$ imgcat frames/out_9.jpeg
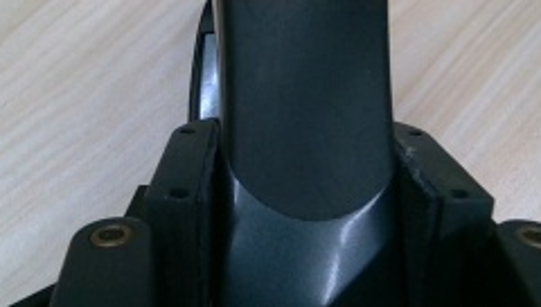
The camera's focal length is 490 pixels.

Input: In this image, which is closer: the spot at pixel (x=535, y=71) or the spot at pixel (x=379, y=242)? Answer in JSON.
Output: {"value": "spot at pixel (x=379, y=242)"}
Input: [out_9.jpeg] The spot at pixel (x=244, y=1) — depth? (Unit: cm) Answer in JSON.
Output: {"value_cm": 9.4}
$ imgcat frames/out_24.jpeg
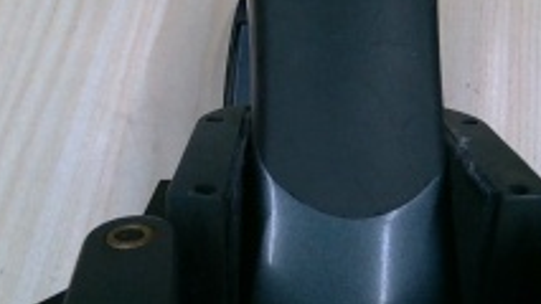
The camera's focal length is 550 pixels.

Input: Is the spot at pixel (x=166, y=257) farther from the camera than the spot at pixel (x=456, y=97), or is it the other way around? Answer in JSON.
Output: {"value": "spot at pixel (x=456, y=97)"}
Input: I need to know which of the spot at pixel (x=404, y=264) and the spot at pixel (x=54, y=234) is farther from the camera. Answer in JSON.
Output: {"value": "spot at pixel (x=54, y=234)"}
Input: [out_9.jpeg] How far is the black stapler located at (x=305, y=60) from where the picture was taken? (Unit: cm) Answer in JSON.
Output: {"value_cm": 9.4}
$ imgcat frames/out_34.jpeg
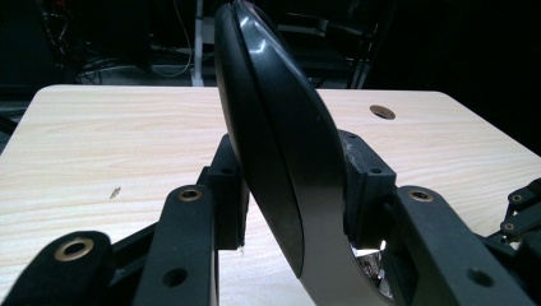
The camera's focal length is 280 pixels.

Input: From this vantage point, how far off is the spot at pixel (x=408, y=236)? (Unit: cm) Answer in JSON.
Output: {"value_cm": 6.6}
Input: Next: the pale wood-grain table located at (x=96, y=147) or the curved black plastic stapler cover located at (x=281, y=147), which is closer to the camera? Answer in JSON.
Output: {"value": "curved black plastic stapler cover"}
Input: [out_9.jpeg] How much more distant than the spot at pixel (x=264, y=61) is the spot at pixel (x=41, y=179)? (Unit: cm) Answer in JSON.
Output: {"value_cm": 7.1}
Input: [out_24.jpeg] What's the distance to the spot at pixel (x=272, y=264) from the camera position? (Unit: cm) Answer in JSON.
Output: {"value_cm": 8.7}
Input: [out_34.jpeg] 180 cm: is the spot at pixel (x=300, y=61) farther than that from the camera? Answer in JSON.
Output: {"value": false}
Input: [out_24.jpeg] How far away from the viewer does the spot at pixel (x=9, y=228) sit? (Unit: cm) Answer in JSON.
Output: {"value_cm": 16.7}
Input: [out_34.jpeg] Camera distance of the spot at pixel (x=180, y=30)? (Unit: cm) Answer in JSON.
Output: {"value_cm": 180.3}
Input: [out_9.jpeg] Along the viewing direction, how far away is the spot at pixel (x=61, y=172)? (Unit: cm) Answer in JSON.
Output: {"value_cm": 16.6}
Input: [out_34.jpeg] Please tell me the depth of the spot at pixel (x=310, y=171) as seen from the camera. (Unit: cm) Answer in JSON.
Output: {"value_cm": 7.3}
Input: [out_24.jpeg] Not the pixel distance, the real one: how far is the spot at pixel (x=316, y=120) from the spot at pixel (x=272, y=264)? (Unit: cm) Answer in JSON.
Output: {"value_cm": 2.5}
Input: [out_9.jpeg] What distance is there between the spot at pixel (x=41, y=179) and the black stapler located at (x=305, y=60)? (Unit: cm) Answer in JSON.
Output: {"value_cm": 11.3}
